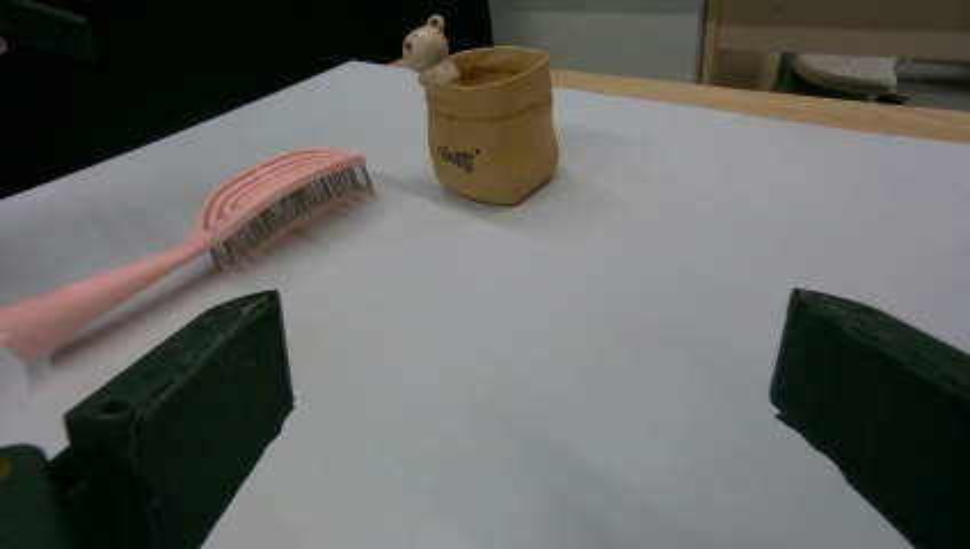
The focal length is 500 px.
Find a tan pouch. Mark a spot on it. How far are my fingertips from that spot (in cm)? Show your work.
Where the fingertips would meet: at (523, 303), depth ~ 11.2 cm
Tan pouch: at (493, 126), depth ~ 27.9 cm
Ahead = object depth - fingertip depth = 27.9 - 11.2 = 16.7 cm
Right of the fingertips ~ -0.4 cm
Down from the fingertips ~ -8.9 cm
Straight-line distance = sqrt(ahead**2 + right**2 + down**2) = sqrt(16.7**2 + (-0.4)**2 + (-8.9)**2) = 18.9 cm
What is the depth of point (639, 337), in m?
0.210
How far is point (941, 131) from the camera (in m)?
0.329
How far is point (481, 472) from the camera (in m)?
0.174
